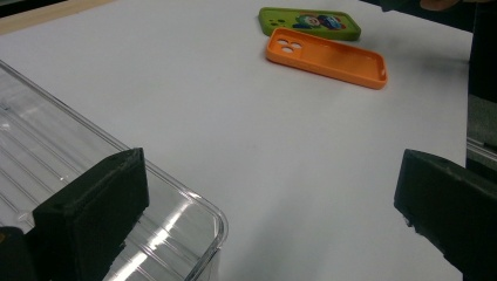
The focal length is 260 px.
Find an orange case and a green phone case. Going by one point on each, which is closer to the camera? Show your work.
Orange case: pixel (349, 63), depth ≈ 34.0 cm
Green phone case: pixel (329, 25), depth ≈ 38.7 cm
Depths: 34.0 < 38.7
Closer to the camera: orange case
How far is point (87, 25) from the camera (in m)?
0.333
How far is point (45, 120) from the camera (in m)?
0.222
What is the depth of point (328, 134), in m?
0.251
